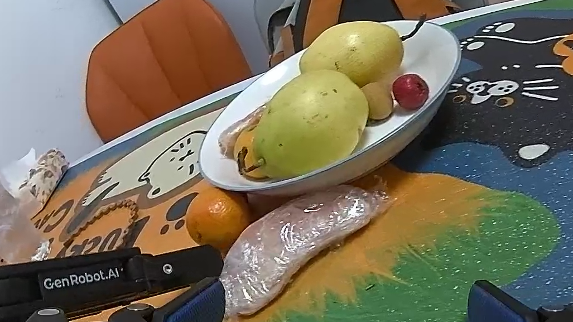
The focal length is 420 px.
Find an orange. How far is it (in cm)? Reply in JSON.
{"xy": [216, 216], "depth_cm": 24.1}
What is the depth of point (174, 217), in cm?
33.2
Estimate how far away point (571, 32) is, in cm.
28.9
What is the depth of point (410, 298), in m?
0.182
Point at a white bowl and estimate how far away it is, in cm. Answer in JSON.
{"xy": [433, 51], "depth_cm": 29.1}
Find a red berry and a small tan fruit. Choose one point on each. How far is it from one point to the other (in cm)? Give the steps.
Red berry: at (411, 91), depth ≈ 27.2 cm
Small tan fruit: at (377, 93), depth ≈ 28.0 cm
Difference in the image plane ≈ 2.2 cm
Depth difference = 28.0 - 27.2 = 0.8 cm
Total distance = sqrt(difference in the image plane^2 + depth difference^2) = sqrt(2.2^2 + 0.8^2) = 2.3 cm
